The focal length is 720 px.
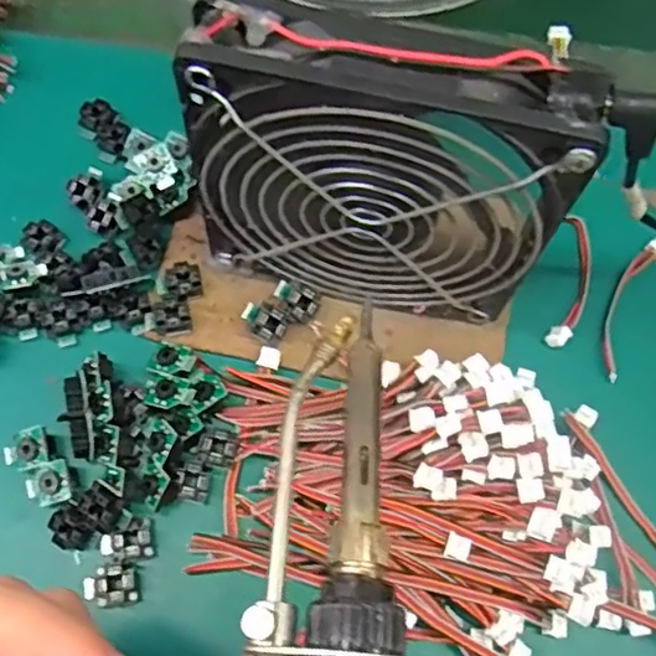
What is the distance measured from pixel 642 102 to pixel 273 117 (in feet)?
0.319

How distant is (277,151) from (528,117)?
73 millimetres

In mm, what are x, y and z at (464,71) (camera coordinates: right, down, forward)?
(36, -69, 195)

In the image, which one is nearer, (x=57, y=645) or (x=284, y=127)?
(x=57, y=645)

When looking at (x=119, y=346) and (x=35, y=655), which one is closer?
(x=35, y=655)

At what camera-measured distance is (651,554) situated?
0.887 ft

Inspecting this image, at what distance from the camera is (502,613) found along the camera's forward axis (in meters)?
0.246

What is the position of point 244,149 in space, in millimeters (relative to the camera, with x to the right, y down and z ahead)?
(-25, -55, 221)

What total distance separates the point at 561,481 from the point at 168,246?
0.597 feet

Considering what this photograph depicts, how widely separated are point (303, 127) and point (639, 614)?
0.202 m

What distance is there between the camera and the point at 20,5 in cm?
35.8

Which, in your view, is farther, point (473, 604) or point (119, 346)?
point (119, 346)

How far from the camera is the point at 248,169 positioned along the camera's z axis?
230 mm

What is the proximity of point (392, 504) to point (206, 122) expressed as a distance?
14.2cm

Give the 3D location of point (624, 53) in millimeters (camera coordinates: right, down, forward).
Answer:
(146, -135, 361)

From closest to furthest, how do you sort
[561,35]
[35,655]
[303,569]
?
[35,655], [303,569], [561,35]

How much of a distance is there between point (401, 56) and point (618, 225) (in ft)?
0.557

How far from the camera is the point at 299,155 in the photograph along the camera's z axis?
220mm

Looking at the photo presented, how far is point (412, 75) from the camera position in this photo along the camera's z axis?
0.195m

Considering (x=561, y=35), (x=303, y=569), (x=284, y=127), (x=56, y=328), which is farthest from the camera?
(x=561, y=35)

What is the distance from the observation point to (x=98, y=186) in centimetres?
31.1

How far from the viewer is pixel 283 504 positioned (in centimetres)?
14.9

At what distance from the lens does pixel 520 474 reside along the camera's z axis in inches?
9.62
